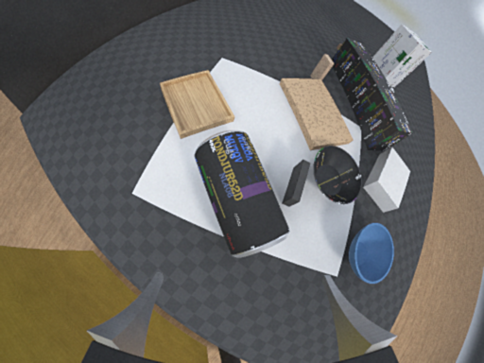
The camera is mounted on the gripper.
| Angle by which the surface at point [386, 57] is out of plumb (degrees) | 0 degrees |
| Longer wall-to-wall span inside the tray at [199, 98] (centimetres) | 9.2 centimetres |
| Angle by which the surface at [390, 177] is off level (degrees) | 0 degrees |
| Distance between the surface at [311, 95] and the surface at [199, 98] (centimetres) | 18.3 centimetres |
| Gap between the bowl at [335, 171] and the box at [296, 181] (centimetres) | 0.6 centimetres |
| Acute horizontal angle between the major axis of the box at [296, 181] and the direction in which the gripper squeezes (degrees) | 69 degrees |
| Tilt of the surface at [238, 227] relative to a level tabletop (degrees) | 40 degrees |
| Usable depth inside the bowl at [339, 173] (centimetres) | 2.6 centimetres |
